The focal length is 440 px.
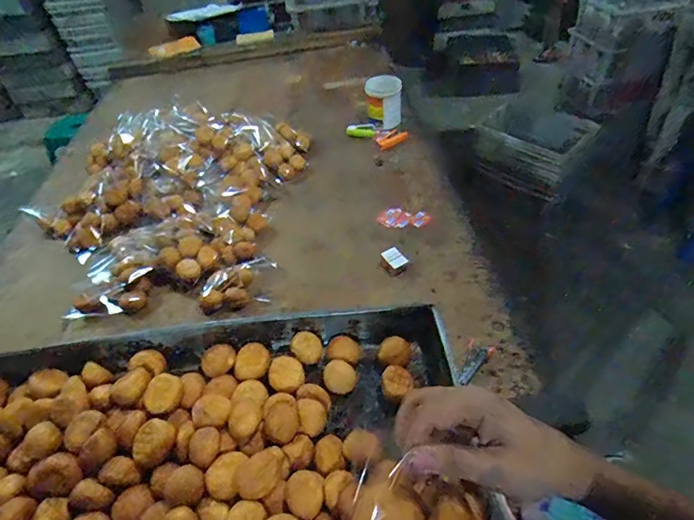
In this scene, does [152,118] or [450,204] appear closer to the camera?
[450,204]

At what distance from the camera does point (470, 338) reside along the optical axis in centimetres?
81.3

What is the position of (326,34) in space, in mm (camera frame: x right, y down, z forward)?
(-88, -993, 1928)

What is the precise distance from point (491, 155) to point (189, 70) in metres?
1.49

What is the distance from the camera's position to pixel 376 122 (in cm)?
135.9

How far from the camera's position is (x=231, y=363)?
0.65 meters

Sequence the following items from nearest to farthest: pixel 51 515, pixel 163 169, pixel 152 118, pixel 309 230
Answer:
pixel 51 515 → pixel 309 230 → pixel 163 169 → pixel 152 118

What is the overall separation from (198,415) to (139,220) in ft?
2.38

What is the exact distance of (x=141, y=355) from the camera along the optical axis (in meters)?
0.65

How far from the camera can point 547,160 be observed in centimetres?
206.4

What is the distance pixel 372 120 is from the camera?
4.473 ft

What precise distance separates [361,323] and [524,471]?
0.38m

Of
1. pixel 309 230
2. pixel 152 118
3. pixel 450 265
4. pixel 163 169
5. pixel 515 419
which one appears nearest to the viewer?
pixel 515 419

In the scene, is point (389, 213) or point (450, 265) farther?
point (389, 213)

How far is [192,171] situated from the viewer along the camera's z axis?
1.17 metres

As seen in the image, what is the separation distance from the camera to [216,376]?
2.106 feet

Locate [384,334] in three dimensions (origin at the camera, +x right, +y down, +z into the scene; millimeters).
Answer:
(58, 114, 676)

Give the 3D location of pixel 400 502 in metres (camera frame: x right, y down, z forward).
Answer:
(0.040, 0.181, 0.326)

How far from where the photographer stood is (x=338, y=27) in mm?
1885

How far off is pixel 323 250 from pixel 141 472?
1.914ft

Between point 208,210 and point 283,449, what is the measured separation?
0.71m

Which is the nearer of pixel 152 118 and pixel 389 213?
pixel 389 213

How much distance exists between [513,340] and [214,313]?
0.60m
